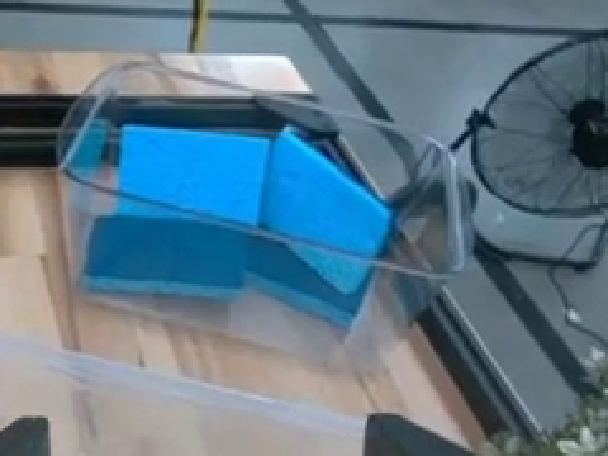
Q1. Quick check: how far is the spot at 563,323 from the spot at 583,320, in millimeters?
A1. Roughly 63 mm

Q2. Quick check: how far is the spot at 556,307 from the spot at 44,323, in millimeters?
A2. Roughly 1804 mm

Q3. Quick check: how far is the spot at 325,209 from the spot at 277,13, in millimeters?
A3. Roughly 2677 mm

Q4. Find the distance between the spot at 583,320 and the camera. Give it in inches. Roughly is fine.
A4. Roughly 83 in

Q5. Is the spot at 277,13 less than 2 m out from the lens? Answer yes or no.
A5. No

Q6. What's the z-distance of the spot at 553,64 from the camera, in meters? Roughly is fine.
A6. Roughly 2.08 m

